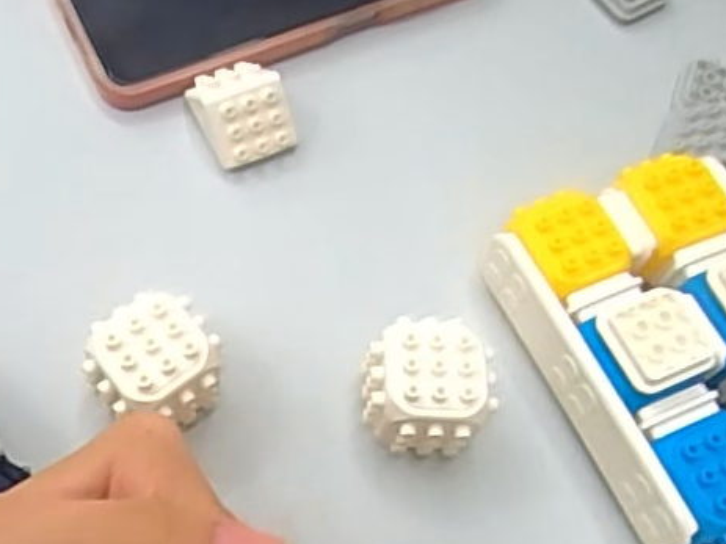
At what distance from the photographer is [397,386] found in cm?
27.9

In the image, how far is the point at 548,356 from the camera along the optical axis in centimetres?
30.5

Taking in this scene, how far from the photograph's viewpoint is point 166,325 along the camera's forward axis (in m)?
0.28

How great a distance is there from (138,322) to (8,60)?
0.14 m

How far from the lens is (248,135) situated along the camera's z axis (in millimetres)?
335

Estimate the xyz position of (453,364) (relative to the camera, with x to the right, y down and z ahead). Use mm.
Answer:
(26, 27, 282)

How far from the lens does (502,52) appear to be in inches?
15.11

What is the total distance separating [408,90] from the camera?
0.37 m

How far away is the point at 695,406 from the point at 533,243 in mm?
67

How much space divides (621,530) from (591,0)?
0.21 meters

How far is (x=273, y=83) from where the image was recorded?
0.33m

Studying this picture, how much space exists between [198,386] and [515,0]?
21.9 centimetres

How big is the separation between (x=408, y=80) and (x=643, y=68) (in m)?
0.09

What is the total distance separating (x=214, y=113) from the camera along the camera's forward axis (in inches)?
12.98

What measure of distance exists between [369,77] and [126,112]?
0.10 meters

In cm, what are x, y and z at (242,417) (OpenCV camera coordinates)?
(-4.0, 4.7, 30.3)

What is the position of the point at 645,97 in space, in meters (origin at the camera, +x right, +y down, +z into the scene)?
(0.108, -0.068, 0.379)

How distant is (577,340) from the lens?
0.30m
